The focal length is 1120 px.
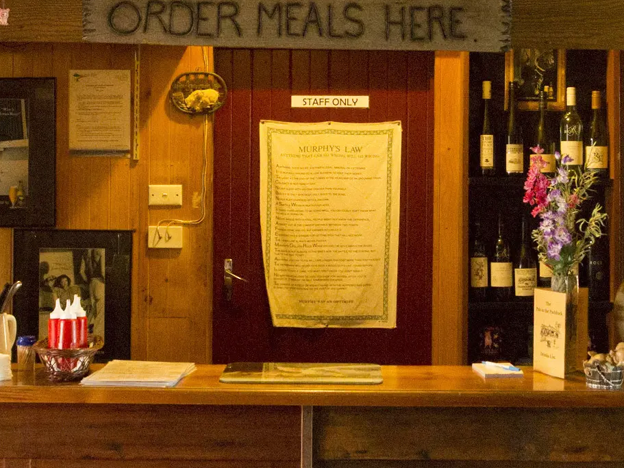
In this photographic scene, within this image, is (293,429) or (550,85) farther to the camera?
(550,85)

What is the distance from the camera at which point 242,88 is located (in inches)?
206

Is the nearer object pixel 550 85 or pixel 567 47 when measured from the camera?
pixel 567 47

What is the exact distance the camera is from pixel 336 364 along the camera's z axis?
391 cm

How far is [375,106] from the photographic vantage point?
5.23 metres

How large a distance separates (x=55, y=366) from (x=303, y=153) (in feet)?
6.75

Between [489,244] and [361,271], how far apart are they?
0.62m

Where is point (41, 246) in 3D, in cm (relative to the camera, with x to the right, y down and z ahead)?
(-123, 5, 520)

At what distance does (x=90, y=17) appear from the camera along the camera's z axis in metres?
3.57

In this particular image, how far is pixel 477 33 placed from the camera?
3493mm

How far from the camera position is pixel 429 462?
11.1 ft

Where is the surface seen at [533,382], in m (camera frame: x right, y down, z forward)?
(0.68, 0.45, 3.41)

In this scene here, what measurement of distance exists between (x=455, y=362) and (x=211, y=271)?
1216mm

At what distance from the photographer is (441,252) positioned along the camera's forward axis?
527cm

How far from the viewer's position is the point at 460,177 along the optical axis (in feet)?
17.2

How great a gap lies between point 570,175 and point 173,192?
2.19 m

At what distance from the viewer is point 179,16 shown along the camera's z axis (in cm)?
353

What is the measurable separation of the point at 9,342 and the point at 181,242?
169 cm

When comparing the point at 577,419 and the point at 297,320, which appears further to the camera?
the point at 297,320

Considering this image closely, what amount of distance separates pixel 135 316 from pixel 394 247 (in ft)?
4.07

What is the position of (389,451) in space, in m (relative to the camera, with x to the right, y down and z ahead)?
(0.23, 0.64, 3.37)
